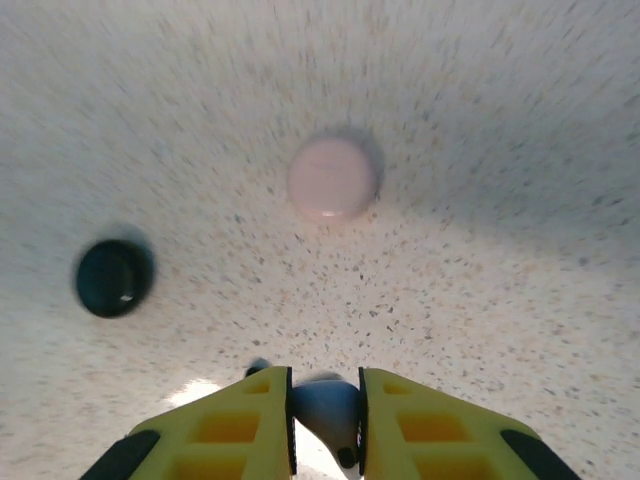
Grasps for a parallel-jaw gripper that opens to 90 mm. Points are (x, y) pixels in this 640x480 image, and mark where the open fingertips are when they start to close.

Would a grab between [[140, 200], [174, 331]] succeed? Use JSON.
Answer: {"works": false, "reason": "slips"}

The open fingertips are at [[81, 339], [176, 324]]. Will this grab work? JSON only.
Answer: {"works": false, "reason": "misses"}

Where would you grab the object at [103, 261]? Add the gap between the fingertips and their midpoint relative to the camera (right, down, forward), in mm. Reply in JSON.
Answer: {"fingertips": [[118, 225], [120, 333]], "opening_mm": 68, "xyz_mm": [-128, 22, 246]}

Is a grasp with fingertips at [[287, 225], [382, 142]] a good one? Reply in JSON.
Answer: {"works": true}

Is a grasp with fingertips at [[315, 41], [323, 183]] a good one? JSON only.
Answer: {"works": false, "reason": "finger_hits_object"}

